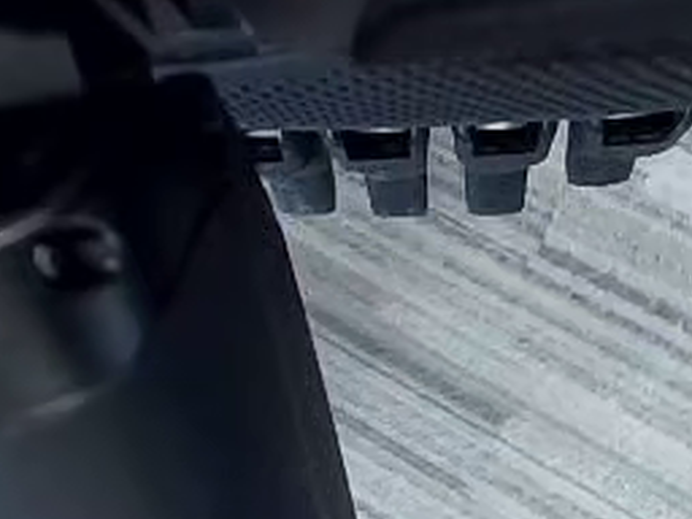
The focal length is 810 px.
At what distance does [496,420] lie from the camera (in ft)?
2.138

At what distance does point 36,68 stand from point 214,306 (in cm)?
1.9

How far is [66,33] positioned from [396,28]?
21 millimetres

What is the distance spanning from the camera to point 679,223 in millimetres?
579

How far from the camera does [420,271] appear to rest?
2.180 feet

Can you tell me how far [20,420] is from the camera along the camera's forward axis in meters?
0.051

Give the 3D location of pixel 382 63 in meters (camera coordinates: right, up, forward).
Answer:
(0.003, 0.015, 0.064)

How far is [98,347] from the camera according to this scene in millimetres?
52

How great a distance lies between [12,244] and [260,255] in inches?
0.80

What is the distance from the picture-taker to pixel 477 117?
0.081 metres

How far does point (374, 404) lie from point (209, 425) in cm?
64.8

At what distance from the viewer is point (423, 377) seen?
674mm

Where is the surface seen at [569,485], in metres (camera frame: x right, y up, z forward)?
(0.180, -0.182, 0.633)

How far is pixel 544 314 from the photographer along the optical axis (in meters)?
0.626

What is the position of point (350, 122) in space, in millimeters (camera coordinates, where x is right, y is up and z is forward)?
(1, 13, 81)

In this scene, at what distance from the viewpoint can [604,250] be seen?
60.3 cm
